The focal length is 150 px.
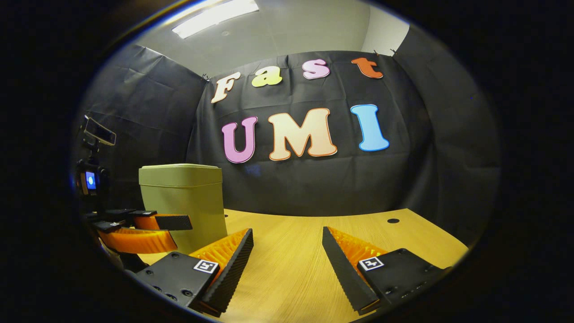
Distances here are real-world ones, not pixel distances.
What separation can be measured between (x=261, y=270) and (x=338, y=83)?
1.07m

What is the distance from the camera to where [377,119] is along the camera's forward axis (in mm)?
629

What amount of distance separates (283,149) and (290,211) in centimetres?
41.7

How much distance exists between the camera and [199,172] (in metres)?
0.28

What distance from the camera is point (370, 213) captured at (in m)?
0.64

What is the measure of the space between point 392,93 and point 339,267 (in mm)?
999

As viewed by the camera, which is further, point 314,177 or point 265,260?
point 314,177

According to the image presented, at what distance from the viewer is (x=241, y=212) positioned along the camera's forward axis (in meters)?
0.84

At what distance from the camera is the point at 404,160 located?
1.877 feet

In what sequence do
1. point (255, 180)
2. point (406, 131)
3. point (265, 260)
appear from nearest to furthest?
point (265, 260), point (406, 131), point (255, 180)

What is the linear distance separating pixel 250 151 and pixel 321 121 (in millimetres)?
483

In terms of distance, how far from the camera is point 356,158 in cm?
66.7

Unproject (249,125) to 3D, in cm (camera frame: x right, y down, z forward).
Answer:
(-26.6, -30.6, 89.5)

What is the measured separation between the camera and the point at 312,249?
36.5cm

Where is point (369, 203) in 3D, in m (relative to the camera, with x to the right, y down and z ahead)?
(0.431, 0.228, 0.641)

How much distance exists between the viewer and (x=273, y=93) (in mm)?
861

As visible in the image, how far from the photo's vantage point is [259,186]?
33.76 inches

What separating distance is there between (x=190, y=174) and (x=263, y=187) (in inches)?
24.13

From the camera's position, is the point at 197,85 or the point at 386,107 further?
the point at 197,85

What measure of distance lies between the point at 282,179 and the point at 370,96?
778 millimetres

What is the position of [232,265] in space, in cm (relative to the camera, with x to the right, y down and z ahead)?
(-4.1, 8.3, 7.3)

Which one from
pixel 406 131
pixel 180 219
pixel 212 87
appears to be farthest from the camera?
pixel 212 87

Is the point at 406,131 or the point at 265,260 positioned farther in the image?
the point at 406,131
